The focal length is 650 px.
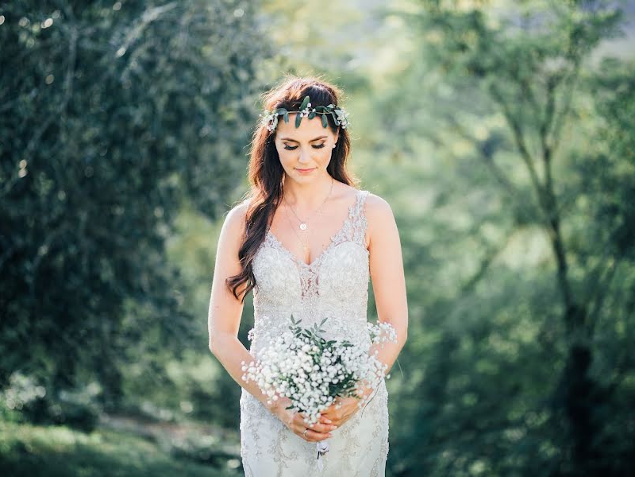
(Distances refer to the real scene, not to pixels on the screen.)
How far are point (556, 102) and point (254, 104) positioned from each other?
6.12 metres

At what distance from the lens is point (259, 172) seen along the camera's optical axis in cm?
316

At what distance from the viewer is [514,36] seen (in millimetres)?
8416

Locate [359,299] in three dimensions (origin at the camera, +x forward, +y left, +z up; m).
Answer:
(3.01, -0.19, -0.28)

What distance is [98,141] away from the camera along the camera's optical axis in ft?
16.7

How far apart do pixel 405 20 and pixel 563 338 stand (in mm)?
5060

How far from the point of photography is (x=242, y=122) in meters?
5.60

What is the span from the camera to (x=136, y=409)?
35.2 feet

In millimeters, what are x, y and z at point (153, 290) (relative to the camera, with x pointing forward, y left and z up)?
(5981, 1523, -483)

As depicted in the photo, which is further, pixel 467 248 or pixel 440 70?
pixel 467 248

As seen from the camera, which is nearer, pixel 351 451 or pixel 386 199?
pixel 351 451

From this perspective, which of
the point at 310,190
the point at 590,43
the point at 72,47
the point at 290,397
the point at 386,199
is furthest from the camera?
the point at 386,199

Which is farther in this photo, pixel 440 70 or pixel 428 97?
pixel 428 97

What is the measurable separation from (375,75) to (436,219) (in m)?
2.84

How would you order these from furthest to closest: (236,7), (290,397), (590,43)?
1. (590,43)
2. (236,7)
3. (290,397)

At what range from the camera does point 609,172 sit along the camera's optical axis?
30.0 feet

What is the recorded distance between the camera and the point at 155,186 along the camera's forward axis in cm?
563

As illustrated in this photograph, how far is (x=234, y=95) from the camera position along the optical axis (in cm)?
531

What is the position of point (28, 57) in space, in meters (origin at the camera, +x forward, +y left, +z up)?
(4.77, 2.15, 1.34)

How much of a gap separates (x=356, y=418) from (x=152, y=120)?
10.0 feet

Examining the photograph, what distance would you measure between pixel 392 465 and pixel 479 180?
4.93 meters

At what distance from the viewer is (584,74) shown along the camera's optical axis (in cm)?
879

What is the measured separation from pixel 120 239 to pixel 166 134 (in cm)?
100
